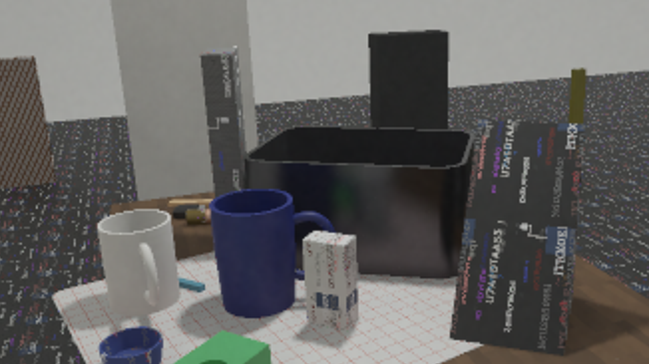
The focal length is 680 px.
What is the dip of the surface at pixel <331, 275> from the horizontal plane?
90°
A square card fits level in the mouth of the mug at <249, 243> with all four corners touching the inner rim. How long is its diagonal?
71 millimeters
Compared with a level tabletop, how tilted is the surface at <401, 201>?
90°
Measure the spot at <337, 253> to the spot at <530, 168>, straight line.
200 millimeters
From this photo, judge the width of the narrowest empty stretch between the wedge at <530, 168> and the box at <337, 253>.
93 millimeters
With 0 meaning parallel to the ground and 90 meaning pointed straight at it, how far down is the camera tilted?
17°
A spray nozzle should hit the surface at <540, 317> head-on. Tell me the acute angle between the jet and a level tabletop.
33°
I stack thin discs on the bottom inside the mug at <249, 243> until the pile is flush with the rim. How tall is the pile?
103 millimeters
